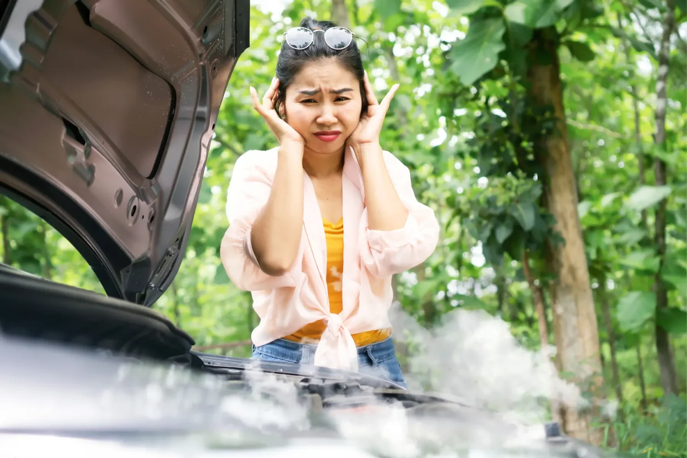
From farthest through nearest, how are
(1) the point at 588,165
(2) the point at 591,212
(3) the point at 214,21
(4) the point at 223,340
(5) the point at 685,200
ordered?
(4) the point at 223,340
(1) the point at 588,165
(2) the point at 591,212
(5) the point at 685,200
(3) the point at 214,21

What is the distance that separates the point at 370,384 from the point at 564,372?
8.59 ft

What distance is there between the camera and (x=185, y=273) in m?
9.73

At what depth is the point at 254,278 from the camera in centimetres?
172

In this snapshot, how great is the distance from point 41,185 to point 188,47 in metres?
0.56

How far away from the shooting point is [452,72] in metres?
3.79

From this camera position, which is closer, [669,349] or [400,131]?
[669,349]

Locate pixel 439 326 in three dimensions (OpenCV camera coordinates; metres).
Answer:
(0.48, 0.49, 3.47)

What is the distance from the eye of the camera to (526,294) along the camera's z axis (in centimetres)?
606

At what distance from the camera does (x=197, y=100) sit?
1681 millimetres

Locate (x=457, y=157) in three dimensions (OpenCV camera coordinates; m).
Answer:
(0.71, -0.45, 4.34)

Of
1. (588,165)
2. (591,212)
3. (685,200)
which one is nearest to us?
(685,200)

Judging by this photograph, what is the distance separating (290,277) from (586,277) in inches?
99.1

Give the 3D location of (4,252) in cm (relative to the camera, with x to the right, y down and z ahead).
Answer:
(-216, 15, 440)

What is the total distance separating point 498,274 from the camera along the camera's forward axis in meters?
4.71

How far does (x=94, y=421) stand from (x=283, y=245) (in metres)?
0.88

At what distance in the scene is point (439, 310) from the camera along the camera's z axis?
534 cm

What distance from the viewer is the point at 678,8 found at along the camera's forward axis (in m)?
3.43

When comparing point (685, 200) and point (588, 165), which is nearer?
point (685, 200)

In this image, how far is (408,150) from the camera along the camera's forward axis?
5.04 metres

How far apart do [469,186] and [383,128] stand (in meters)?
1.22

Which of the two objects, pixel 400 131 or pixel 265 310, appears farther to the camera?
pixel 400 131

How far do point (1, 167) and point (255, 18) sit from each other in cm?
491
